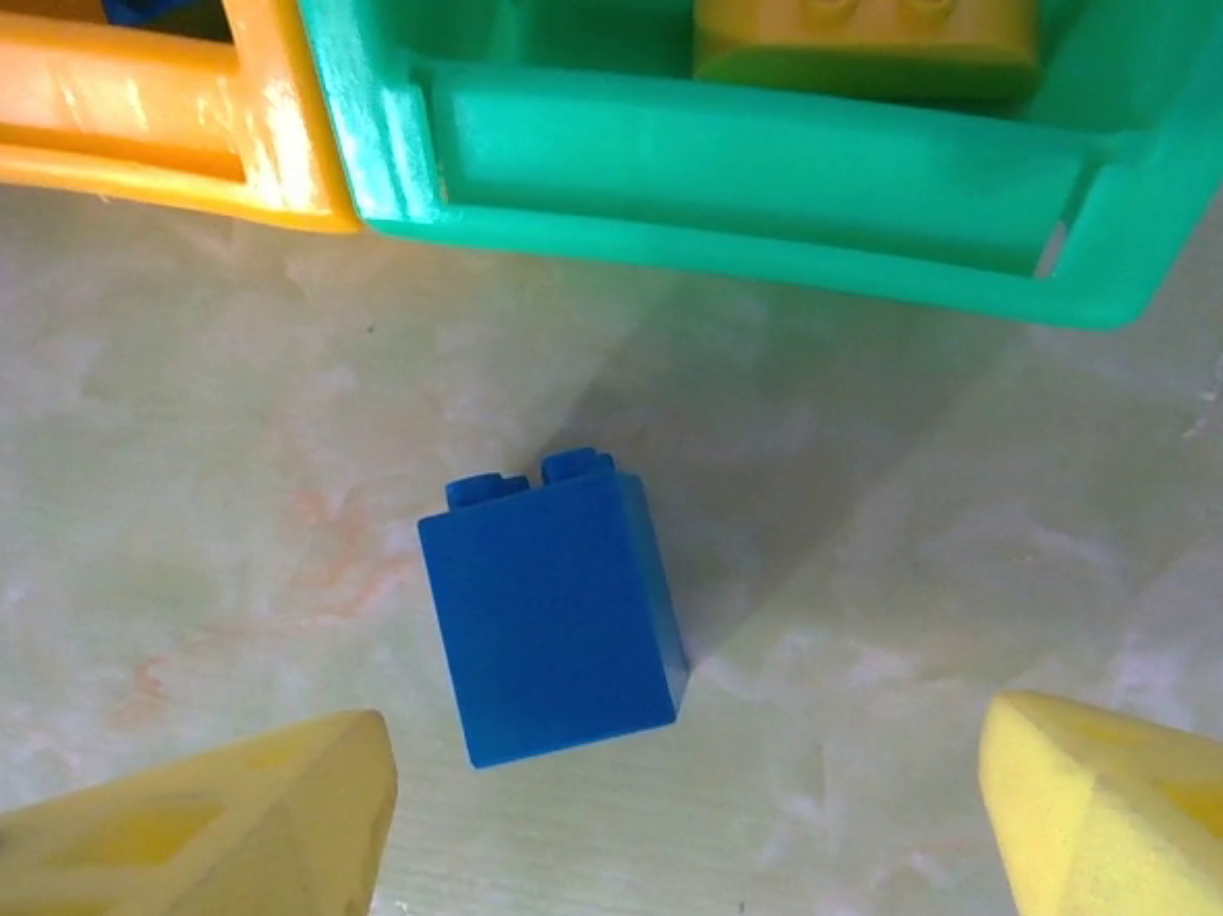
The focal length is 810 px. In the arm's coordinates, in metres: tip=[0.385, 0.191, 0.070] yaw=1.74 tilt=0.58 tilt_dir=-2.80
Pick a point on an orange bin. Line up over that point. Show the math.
Orange bin: pixel (127, 112)
Spot straight below the gripper: (716, 663)
Error right in the image: about -0.086 m
Error up in the image: about 0.091 m
Image right, in the arm's axes = (cos(yaw), sin(yaw)) = (cos(1.74), sin(1.74)) = (-0.168, 0.986)
Image up, in the arm's axes = (-sin(yaw), cos(yaw)) = (-0.986, -0.168)
Move = error right * image right + error up * image up = -0.086 * (-0.168, 0.986) + 0.091 * (-0.986, -0.168) = (-0.075, -0.100) m
New position = tip + move = (0.385, 0.191) + (-0.075, -0.100) = (0.310, 0.091) m
Distance to move = sqrt((-0.075)^2 + (-0.100)^2) = 0.125 m
Lined up before the move (within 0.02 m)? 0.125 >= 0.02, so no
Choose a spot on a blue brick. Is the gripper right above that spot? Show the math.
Blue brick: pixel (546, 577)
Spot straight below the gripper: (716, 663)
Error right in the image: about -0.022 m
Error up in the image: about 0.018 m
Image right, in the arm's axes = (cos(yaw), sin(yaw)) = (cos(1.74), sin(1.74)) = (-0.168, 0.986)
Image up, in the arm's axes = (-sin(yaw), cos(yaw)) = (-0.986, -0.168)
Move = error right * image right + error up * image up = -0.022 * (-0.168, 0.986) + 0.018 * (-0.986, -0.168) = (-0.014, -0.025) m
New position = tip + move = (0.385, 0.191) + (-0.014, -0.025) = (0.371, 0.166) m
Distance to move = sqrt((-0.014)^2 + (-0.025)^2) = 0.029 m
Lined up (within 0.02 m)? 0.029 >= 0.02, so no
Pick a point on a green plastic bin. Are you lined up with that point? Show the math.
Green plastic bin: pixel (519, 110)
Spot straight below the gripper: (716, 663)
Error right in the image: about -0.021 m
Error up in the image: about 0.083 m
Image right, in the arm's axes = (cos(yaw), sin(yaw)) = (cos(1.74), sin(1.74)) = (-0.168, 0.986)
Image up, in the arm's axes = (-sin(yaw), cos(yaw)) = (-0.986, -0.168)
Move = error right * image right + error up * image up = -0.021 * (-0.168, 0.986) + 0.083 * (-0.986, -0.168) = (-0.078, -0.035) m
New position = tip + move = (0.385, 0.191) + (-0.078, -0.035) = (0.307, 0.156) m
Distance to move = sqrt((-0.078)^2 + (-0.035)^2) = 0.085 m
Lined up (within 0.02 m)? 0.085 >= 0.02, so no
